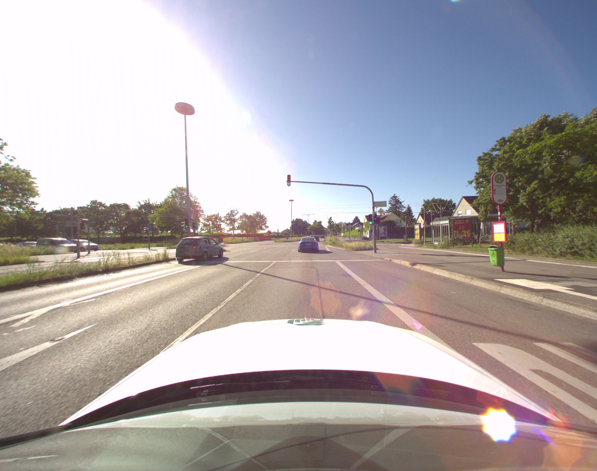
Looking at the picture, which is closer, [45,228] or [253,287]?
[253,287]

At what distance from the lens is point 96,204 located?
58051mm

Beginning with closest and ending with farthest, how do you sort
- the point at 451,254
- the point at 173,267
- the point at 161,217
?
the point at 173,267
the point at 451,254
the point at 161,217

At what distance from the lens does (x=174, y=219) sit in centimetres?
4671

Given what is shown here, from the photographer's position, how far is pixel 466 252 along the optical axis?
1518 centimetres

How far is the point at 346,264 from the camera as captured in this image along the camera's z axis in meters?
11.5

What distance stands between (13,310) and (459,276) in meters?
11.6

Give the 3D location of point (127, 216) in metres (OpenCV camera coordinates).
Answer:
(-44.63, -4.32, 56.85)

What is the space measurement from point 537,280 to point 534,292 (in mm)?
1640

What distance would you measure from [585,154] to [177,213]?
5744 cm

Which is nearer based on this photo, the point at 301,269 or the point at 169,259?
the point at 301,269

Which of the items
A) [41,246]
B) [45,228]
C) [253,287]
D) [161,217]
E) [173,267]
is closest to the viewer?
[253,287]

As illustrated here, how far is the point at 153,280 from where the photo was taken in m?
7.72

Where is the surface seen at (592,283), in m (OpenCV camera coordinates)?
(7.49, 1.25, 5.77)

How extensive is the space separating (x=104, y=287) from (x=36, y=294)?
1.35 m

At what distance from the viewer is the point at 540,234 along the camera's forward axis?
39.0 ft

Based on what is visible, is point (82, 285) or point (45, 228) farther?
point (45, 228)

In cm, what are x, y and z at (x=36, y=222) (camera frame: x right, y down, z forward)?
(-7175, -310, 6027)

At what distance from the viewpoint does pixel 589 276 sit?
6.68 m

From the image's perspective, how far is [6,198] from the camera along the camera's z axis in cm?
2243

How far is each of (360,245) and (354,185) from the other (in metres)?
6.33

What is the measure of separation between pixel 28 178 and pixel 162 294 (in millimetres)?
31071

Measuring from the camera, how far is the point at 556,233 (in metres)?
11.2
